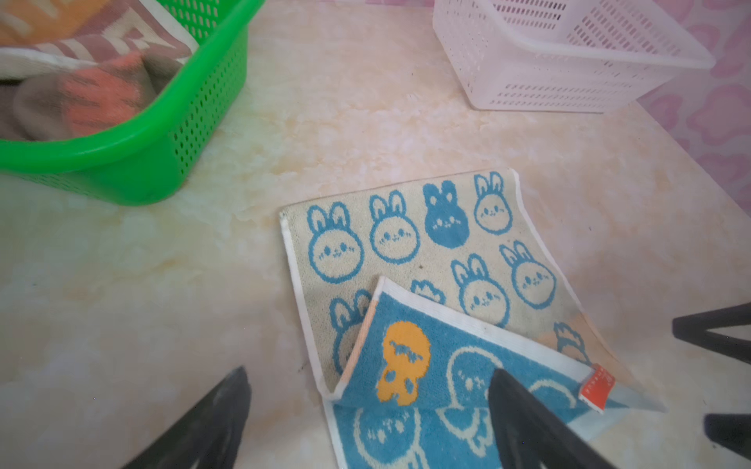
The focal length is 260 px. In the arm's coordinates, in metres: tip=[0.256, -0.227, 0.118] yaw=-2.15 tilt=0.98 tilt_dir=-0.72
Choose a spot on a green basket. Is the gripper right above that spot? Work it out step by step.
Green basket: at (87, 165)
Spot straight below the gripper: (334, 387)
Offset right in the picture ≈ -0.137 m
Offset up in the picture ≈ 0.093 m
Picture right, in the arm's axes = (cos(yaw), sin(yaw)) = (cos(-2.15), sin(-2.15)) = (-0.547, -0.837)
Picture up, in the arm's axes = (-sin(yaw), cos(yaw)) = (0.837, -0.547)
Move = offset right × picture right + offset up × picture up = -0.137 × (-0.547, -0.837) + 0.093 × (0.837, -0.547) = (0.153, 0.064) m
Goal = tip + move = (0.256, -0.227) + (0.153, 0.064) = (0.409, -0.163) m
Distance to move = √(0.153² + 0.064²) = 0.166 m
Lined up (within 0.02 m)? 0.166 ≥ 0.02, so no
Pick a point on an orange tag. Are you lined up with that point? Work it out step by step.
Orange tag: at (598, 386)
Spot straight below the gripper: (334, 387)
Offset right in the picture ≈ 0.195 m
Offset up in the picture ≈ -0.003 m
Picture right, in the arm's axes = (cos(yaw), sin(yaw)) = (cos(-2.15), sin(-2.15)) = (-0.547, -0.837)
Picture up, in the arm's axes = (-sin(yaw), cos(yaw)) = (0.837, -0.547)
Move = offset right × picture right + offset up × picture up = 0.195 × (-0.547, -0.837) + (-0.003) × (0.837, -0.547) = (-0.109, -0.162) m
Goal = tip + move = (0.256, -0.227) + (-0.109, -0.162) = (0.147, -0.389) m
Distance to move = √((-0.109)² + (-0.162)²) = 0.195 m
Lined up (within 0.02 m)? 0.195 ≥ 0.02, so no
